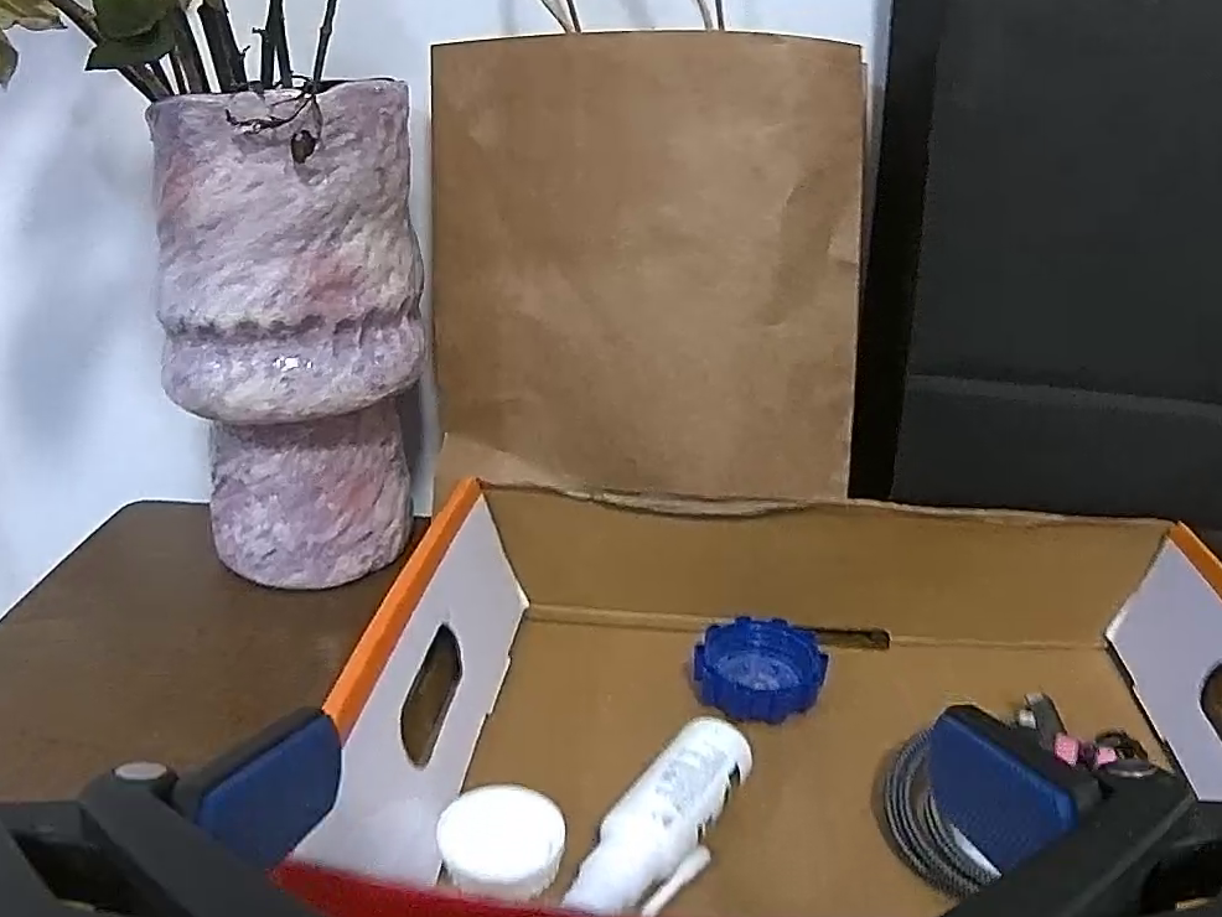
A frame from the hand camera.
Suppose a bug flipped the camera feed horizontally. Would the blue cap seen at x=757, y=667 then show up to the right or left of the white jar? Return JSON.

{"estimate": "left"}

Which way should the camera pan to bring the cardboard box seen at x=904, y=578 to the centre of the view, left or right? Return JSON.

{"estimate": "right"}

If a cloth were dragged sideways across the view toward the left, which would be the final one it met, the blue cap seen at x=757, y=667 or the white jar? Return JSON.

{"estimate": "the white jar"}

